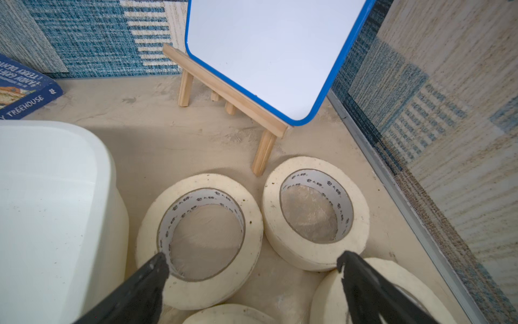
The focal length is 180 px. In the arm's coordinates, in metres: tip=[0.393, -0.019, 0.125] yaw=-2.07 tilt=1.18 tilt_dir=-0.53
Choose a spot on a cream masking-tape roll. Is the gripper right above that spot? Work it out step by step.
Cream masking-tape roll: at (330, 308)
Going straight down, the gripper lands at: (248, 294)
Offset right in the image ≈ 0.065 m
Offset up in the image ≈ -0.012 m
Image right, in the arm's axes = (cos(yaw), sin(yaw)) = (cos(-2.07), sin(-2.07)) = (-0.479, -0.878)
Image up, in the arm's axes = (-sin(yaw), cos(yaw)) = (0.878, -0.479)
Move = offset right × image right + offset up × image up = 0.065 × (-0.479, -0.878) + (-0.012) × (0.878, -0.479) = (-0.042, -0.051) m
Target = tip + move = (0.393, -0.019) + (-0.042, -0.051) = (0.351, -0.070) m
Length of the move = √((-0.042)² + (-0.051)²) = 0.066 m
Lined up (within 0.02 m)? 0.066 ≥ 0.02, so no
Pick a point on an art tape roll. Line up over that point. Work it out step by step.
Art tape roll: at (204, 189)
Going straight down, the gripper lands at: (248, 294)
Offset right in the image ≈ -0.054 m
Offset up in the image ≈ 0.082 m
Image right, in the arm's axes = (cos(yaw), sin(yaw)) = (cos(-2.07), sin(-2.07)) = (-0.479, -0.878)
Image up, in the arm's axes = (-sin(yaw), cos(yaw)) = (0.878, -0.479)
Move = offset right × image right + offset up × image up = -0.054 × (-0.479, -0.878) + 0.082 × (0.878, -0.479) = (0.098, 0.008) m
Target = tip + move = (0.393, -0.019) + (0.098, 0.008) = (0.491, -0.011) m
Length of the move = √(0.098² + 0.008²) = 0.098 m
Already lined up (within 0.02 m)? 0.098 ≥ 0.02, so no
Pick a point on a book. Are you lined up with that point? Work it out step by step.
Book: at (42, 90)
Going straight down, the gripper lands at: (248, 294)
Offset right in the image ≈ -0.339 m
Offset up in the image ≈ 0.240 m
Image right, in the arm's axes = (cos(yaw), sin(yaw)) = (cos(-2.07), sin(-2.07)) = (-0.479, -0.878)
Image up, in the arm's axes = (-sin(yaw), cos(yaw)) = (0.878, -0.479)
Move = offset right × image right + offset up × image up = -0.339 × (-0.479, -0.878) + 0.240 × (0.878, -0.479) = (0.373, 0.183) m
Target = tip + move = (0.393, -0.019) + (0.373, 0.183) = (0.766, 0.164) m
Length of the move = √(0.373² + 0.183²) = 0.415 m
Lined up (within 0.02 m)? 0.415 ≥ 0.02, so no
